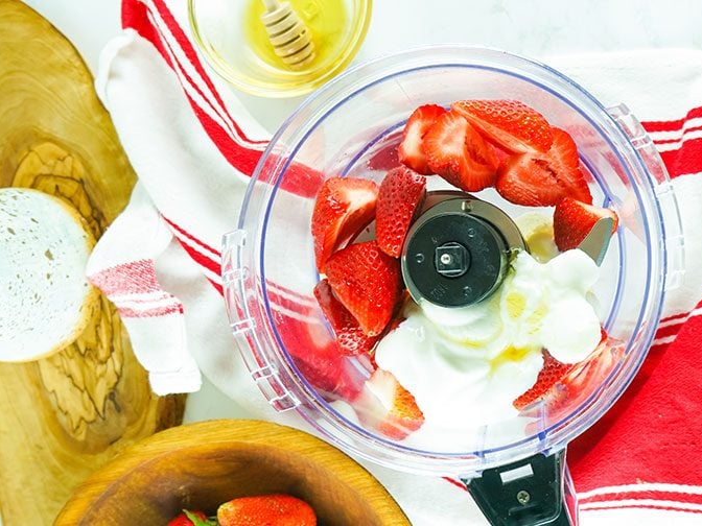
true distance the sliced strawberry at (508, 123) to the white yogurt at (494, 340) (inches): 4.0
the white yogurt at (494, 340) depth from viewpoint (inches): 25.5
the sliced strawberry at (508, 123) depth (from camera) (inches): 26.0
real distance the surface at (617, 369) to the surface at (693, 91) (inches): 5.9
